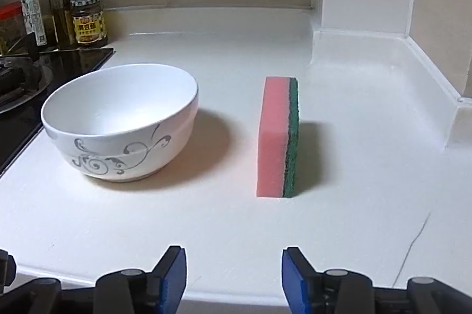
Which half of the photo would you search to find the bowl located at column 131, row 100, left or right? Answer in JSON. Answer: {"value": "left"}
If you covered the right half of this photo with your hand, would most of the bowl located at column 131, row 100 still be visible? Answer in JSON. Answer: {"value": "yes"}
